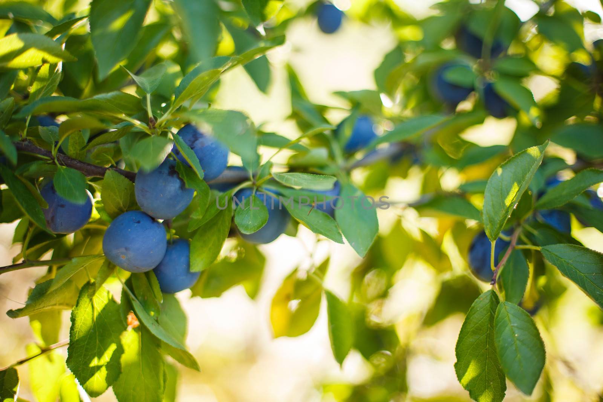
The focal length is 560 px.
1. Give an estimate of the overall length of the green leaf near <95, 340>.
5.0cm
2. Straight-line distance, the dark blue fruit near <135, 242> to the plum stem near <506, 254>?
17.4cm
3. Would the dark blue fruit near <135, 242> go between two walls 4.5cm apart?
yes
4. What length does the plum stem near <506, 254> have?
3.3cm
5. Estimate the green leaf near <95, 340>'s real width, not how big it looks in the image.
2.3cm
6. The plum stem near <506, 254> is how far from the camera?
27.2cm
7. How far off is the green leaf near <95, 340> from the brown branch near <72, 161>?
8.1cm
